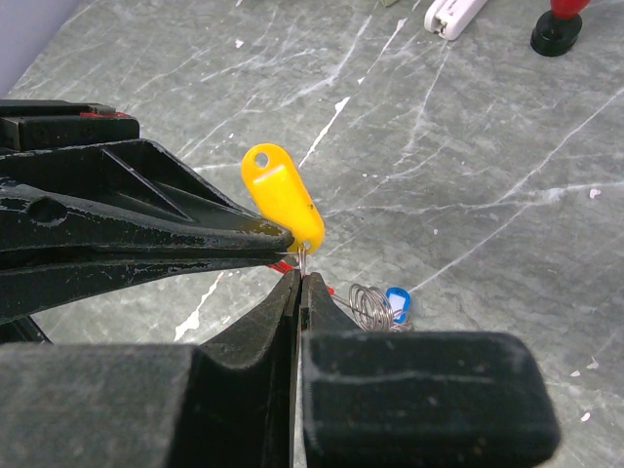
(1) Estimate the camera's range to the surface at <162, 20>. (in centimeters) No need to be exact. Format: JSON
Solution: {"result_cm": 55}
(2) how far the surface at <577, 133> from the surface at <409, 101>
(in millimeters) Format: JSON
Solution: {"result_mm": 162}
